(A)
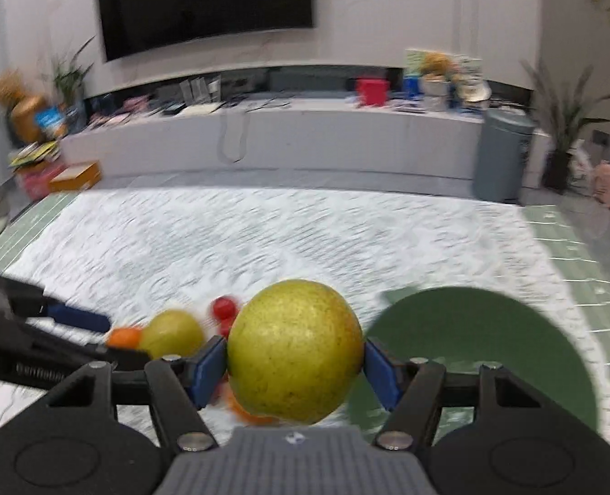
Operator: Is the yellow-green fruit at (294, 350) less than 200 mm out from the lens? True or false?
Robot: True
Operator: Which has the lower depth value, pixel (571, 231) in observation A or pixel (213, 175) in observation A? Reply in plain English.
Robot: Pixel (571, 231) in observation A is in front.
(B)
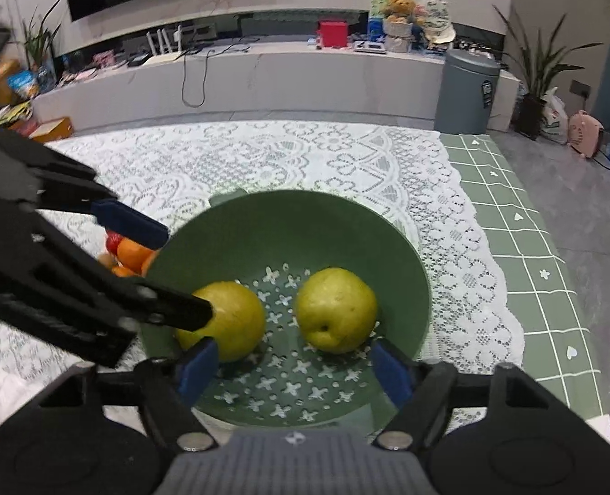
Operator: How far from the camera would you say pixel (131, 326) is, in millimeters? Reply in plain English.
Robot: It's 101 mm away.
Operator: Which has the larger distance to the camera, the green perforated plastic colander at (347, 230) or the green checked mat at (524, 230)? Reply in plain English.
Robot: The green checked mat lies farther out.
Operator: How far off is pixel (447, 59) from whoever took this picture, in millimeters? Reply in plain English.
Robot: The camera is 1204 mm from pixel (447, 59).
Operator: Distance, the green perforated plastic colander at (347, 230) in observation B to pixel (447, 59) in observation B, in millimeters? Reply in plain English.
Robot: Best guess: 1339 mm.
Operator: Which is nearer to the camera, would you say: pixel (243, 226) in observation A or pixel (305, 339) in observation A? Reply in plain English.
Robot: Pixel (305, 339) in observation A, I think.
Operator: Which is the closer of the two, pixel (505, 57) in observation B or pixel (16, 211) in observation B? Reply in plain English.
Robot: Pixel (16, 211) in observation B, I think.
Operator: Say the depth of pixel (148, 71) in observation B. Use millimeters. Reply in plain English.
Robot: Roughly 1438 mm.
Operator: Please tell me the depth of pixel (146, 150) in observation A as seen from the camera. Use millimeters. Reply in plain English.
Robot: The depth is 1676 mm.
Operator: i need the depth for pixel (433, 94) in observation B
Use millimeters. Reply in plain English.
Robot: Close to 1424 mm.
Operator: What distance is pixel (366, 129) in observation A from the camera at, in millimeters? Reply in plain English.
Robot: 1497 mm from the camera.
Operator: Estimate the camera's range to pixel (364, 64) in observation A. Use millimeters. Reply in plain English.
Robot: Close to 1544 mm.
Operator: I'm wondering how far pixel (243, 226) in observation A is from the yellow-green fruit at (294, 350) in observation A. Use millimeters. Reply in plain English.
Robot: Roughly 402 mm.
